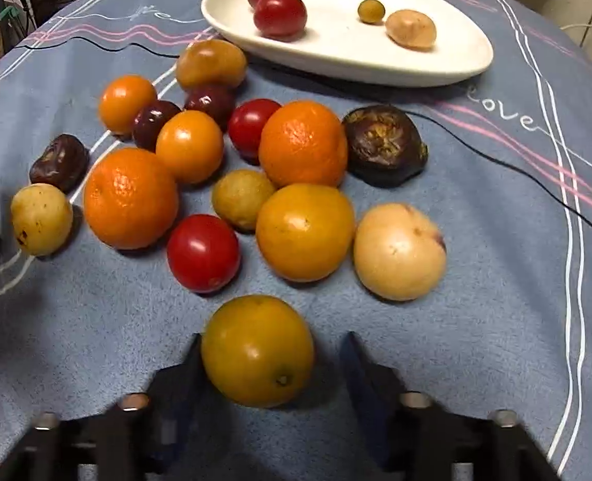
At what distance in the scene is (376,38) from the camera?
0.746ft

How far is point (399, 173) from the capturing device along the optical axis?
0.488 ft

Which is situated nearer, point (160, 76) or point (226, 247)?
point (226, 247)

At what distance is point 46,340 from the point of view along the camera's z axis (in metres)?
0.112

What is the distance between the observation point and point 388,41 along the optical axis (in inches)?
8.89

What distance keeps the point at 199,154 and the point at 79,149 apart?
88 millimetres

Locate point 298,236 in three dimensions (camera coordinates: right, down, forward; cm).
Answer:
(0.1, -0.2, 11.3)

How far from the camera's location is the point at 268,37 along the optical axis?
0.217 m

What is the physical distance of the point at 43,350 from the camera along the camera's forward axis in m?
0.109

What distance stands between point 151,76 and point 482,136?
0.800 feet

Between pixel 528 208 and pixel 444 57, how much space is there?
0.151 metres

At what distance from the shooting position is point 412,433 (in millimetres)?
63

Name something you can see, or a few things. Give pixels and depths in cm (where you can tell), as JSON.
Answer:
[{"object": "white dish", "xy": [461, 62]}, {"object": "yellow-green fruit", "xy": [257, 350], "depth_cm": 8.5}, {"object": "tablecloth", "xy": [513, 336], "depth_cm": 12.0}]

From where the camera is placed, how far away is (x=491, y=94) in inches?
8.02

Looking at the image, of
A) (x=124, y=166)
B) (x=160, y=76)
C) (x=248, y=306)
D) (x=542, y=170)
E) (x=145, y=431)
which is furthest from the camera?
(x=160, y=76)

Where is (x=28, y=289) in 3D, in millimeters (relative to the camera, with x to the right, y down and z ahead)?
(-142, 24, 123)

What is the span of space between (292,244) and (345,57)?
11.7cm

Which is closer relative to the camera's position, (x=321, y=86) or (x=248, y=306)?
(x=248, y=306)
